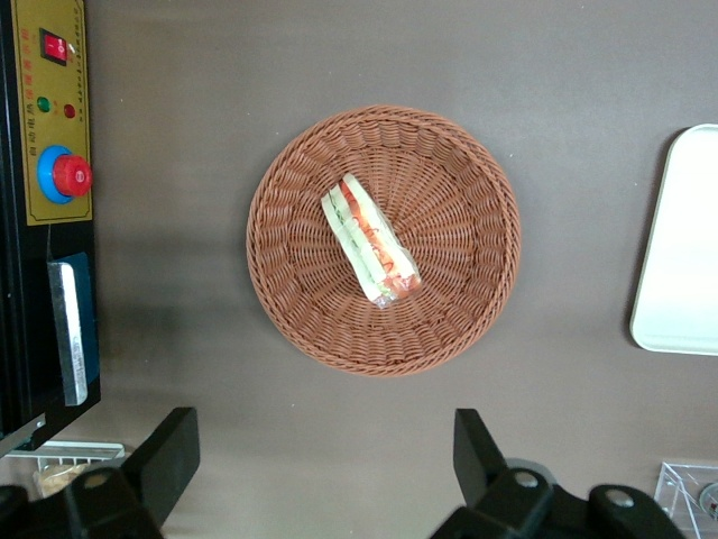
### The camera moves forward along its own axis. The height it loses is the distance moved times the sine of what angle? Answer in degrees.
around 78°

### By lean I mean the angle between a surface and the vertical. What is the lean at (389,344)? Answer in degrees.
around 42°

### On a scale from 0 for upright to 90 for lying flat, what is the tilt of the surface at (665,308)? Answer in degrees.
around 90°

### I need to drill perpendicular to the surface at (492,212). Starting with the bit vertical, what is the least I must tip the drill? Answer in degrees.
around 61°

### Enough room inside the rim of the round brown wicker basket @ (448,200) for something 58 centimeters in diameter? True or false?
false

